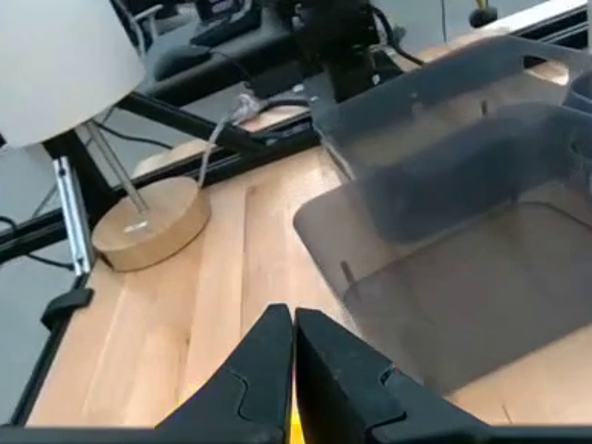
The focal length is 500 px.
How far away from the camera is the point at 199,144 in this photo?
76.1 cm

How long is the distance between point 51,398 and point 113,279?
156 mm

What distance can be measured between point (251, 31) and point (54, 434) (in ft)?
3.294

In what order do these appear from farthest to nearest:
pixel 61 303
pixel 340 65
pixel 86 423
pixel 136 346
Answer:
pixel 340 65 → pixel 61 303 → pixel 136 346 → pixel 86 423

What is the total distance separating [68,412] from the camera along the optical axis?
1.254 feet

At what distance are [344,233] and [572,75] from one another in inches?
8.20

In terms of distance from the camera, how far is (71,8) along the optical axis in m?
0.412

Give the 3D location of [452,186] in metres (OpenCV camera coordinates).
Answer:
(0.117, -0.027, 0.389)

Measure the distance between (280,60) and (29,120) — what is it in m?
0.570

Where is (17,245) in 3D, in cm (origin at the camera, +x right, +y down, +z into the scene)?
(-40.5, 3.4, 68.1)

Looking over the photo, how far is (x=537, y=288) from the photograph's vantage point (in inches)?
13.31

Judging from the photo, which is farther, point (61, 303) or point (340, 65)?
point (340, 65)

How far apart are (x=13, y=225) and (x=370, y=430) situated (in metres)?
0.785

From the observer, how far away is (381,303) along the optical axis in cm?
37.1

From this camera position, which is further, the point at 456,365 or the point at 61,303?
the point at 61,303

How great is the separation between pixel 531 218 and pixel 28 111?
0.430m

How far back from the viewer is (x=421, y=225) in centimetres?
40.0

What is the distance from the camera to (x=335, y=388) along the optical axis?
0.237 feet

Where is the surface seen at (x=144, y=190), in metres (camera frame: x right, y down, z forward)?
(-0.194, -0.040, 0.617)

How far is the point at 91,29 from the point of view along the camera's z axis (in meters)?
0.427

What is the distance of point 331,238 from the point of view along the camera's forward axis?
14.63 inches

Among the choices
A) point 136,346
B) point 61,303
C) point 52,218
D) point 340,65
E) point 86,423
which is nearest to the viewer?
point 86,423

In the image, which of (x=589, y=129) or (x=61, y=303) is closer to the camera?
(x=589, y=129)
